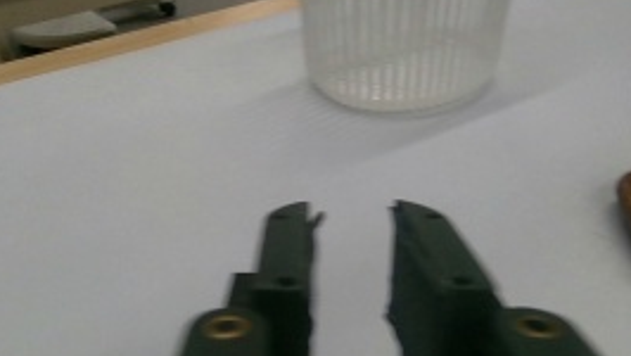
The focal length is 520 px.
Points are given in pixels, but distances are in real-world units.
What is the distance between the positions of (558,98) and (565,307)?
16.9cm

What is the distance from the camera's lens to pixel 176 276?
0.222m

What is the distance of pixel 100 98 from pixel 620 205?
0.317m

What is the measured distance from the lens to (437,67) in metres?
0.302

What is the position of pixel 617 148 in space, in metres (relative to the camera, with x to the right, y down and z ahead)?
(0.163, -0.016, 0.284)

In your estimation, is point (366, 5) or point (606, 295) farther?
point (366, 5)

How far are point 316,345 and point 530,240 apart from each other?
110 mm

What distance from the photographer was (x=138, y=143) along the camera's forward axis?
0.308 m

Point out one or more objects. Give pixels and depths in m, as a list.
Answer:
- ribbed wall (406, 22): 0.279 m

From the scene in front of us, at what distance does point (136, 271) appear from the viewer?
22.6 cm

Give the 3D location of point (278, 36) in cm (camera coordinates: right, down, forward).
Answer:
(-3.0, -11.2, 42.1)

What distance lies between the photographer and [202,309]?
0.680 feet

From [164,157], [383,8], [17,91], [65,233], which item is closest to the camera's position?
[65,233]

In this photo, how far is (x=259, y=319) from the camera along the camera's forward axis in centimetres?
7.5

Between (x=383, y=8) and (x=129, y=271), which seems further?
(x=383, y=8)

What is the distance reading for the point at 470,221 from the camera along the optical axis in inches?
9.56

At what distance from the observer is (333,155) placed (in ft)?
0.951

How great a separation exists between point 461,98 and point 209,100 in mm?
162
